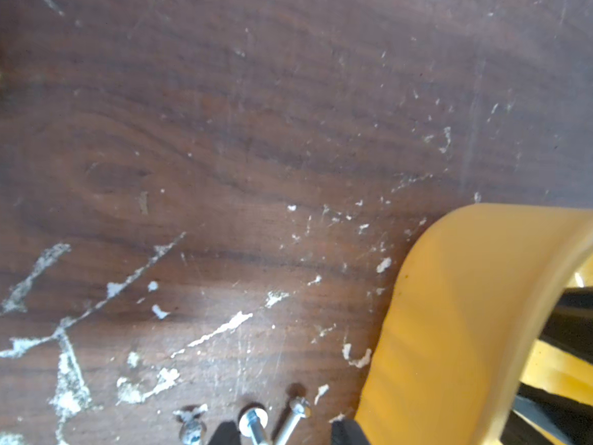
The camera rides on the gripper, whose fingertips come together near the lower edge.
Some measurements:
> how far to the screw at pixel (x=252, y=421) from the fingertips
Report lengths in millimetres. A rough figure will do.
about 47 mm
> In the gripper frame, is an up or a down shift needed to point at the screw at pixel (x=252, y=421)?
down
